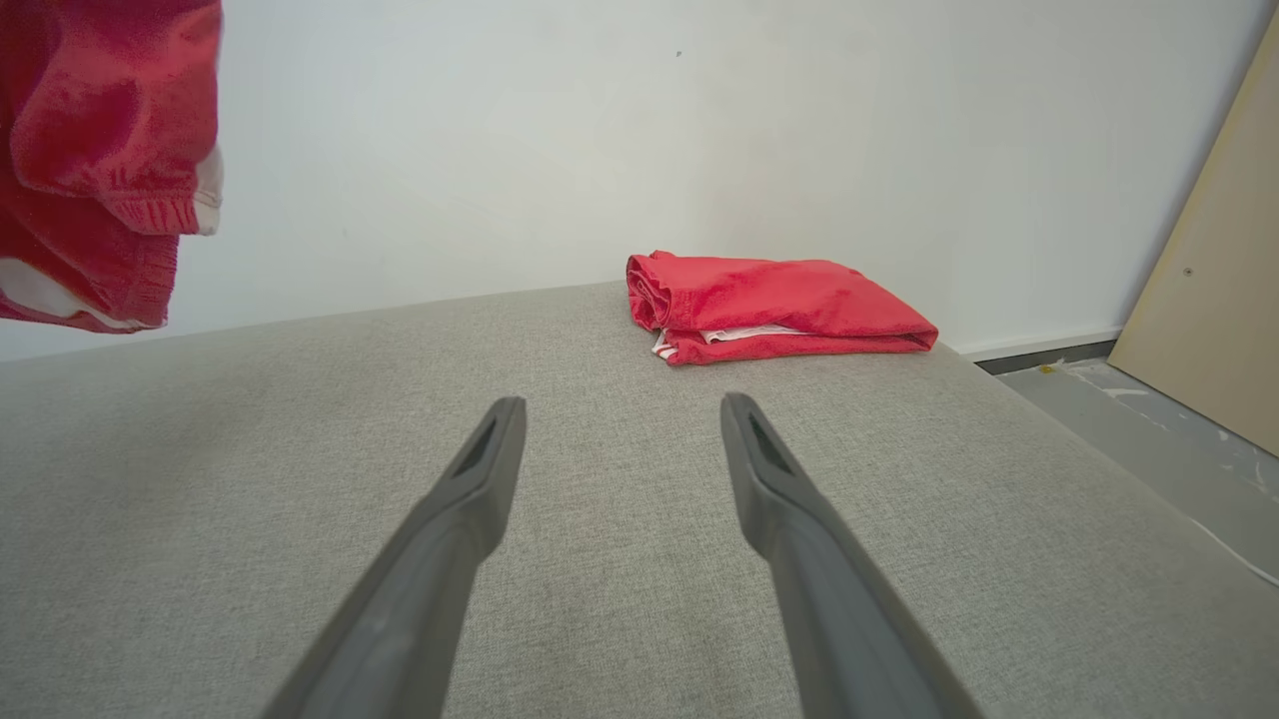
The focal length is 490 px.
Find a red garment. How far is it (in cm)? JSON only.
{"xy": [694, 293], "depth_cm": 33.1}
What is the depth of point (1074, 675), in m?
0.165
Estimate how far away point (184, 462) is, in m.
0.258
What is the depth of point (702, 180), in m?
0.617
